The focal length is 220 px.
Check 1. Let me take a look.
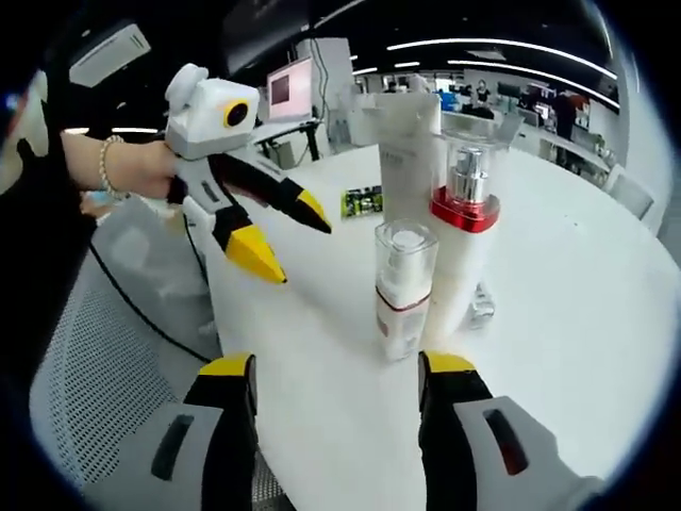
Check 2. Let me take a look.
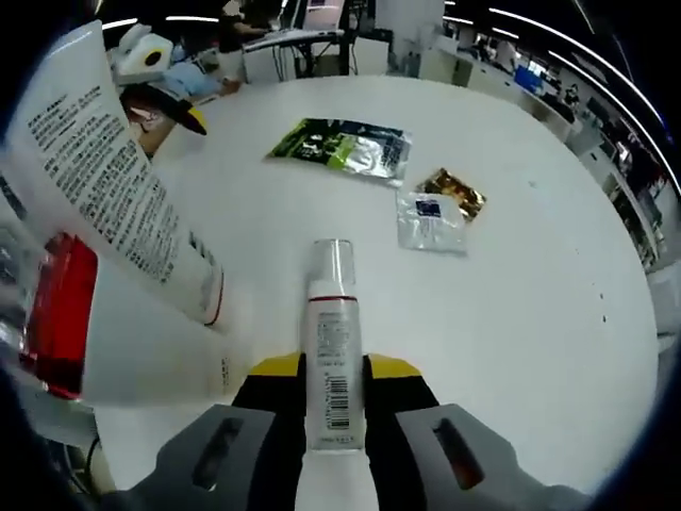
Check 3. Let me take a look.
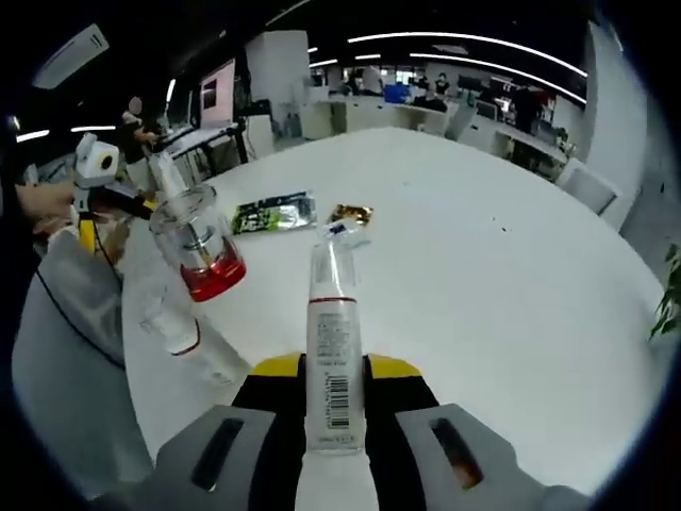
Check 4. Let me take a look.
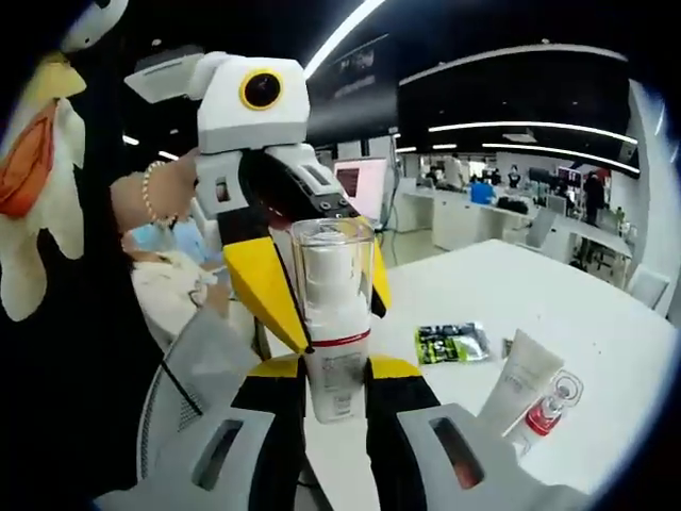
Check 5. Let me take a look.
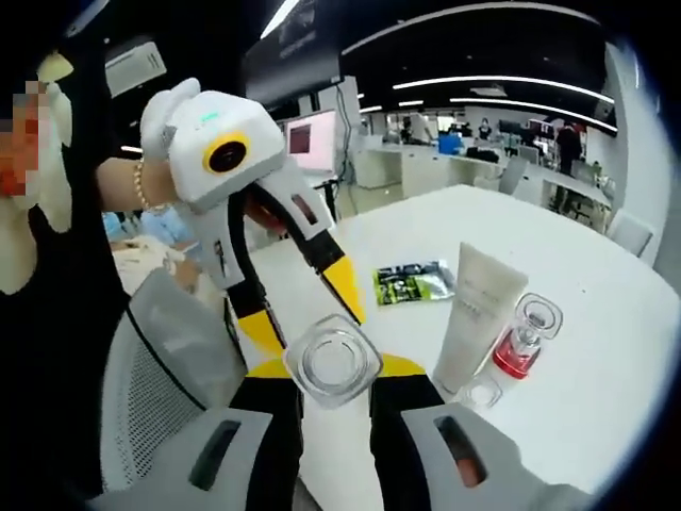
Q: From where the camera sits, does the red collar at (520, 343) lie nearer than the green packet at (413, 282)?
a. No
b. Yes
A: b
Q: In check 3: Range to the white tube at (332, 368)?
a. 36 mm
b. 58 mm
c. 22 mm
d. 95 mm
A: d
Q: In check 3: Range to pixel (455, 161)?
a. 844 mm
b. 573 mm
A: b
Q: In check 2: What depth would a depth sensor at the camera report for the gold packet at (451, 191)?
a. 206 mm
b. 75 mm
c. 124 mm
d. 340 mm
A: a
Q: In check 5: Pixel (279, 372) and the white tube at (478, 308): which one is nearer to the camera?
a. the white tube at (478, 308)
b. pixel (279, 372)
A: b
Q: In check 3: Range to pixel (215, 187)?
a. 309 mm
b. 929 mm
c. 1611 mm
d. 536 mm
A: d
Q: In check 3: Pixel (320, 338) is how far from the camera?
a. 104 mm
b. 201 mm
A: a
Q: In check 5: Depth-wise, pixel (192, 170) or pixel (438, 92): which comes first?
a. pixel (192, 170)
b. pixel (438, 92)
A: a
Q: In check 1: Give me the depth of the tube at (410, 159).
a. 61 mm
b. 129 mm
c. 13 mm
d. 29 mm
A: b
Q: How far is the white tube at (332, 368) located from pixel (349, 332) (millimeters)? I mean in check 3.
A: 20 mm
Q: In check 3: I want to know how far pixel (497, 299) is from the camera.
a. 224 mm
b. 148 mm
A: a
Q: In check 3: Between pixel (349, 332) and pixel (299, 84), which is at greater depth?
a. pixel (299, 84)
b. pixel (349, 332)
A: a
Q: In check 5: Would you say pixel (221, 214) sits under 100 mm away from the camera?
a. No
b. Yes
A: a
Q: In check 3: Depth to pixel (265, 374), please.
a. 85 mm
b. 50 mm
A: a
